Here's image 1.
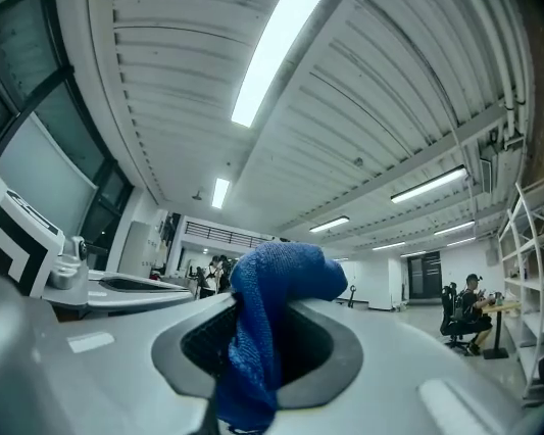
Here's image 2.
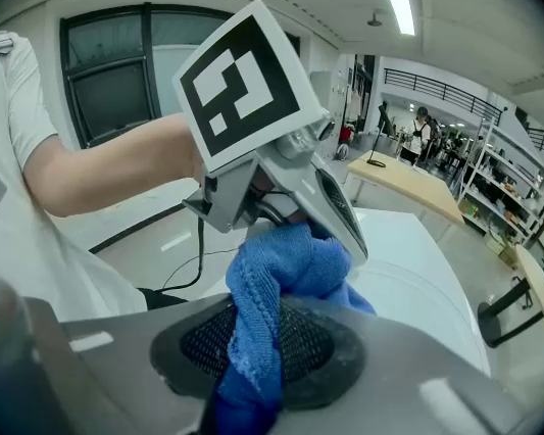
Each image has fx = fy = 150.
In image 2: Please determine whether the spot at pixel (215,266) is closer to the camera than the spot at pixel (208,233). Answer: yes
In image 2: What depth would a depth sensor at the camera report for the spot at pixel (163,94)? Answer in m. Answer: around 1.13 metres
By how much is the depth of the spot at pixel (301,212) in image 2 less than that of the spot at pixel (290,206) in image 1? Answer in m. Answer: 3.26 metres
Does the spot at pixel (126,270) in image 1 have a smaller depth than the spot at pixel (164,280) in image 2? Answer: no
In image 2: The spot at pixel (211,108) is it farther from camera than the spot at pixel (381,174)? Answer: no
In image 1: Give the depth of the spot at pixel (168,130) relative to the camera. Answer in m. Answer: around 1.58 metres
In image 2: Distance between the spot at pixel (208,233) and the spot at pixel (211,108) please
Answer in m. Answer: around 1.57 metres
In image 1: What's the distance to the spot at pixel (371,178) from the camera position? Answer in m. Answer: around 2.15 metres
